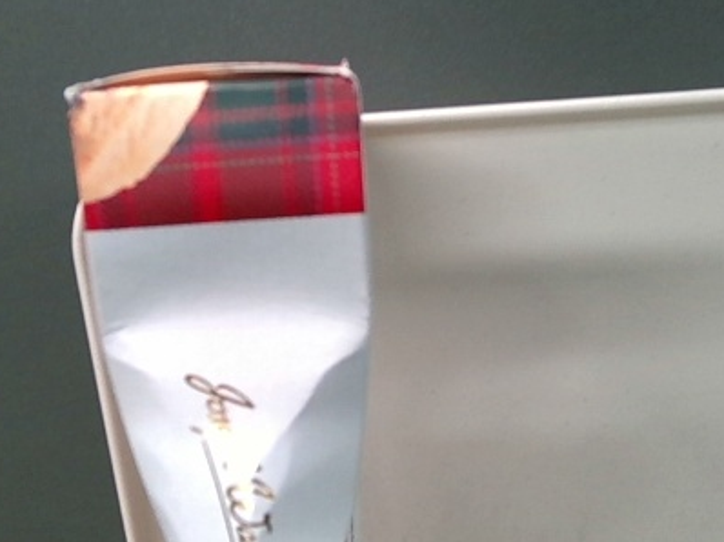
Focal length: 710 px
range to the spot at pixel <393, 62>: 7.7 inches
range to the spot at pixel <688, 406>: 8.6 inches
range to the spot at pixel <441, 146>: 7.8 inches
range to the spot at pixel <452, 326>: 8.3 inches
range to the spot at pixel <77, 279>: 8.2 inches
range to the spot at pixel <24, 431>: 8.8 inches
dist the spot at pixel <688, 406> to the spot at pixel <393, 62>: 5.3 inches
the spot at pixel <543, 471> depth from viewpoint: 8.8 inches
